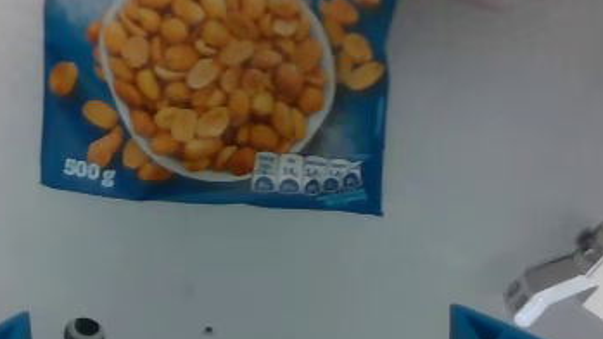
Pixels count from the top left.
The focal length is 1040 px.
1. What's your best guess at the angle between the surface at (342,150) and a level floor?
10°
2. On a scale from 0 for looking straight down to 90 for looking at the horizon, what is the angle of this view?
19°
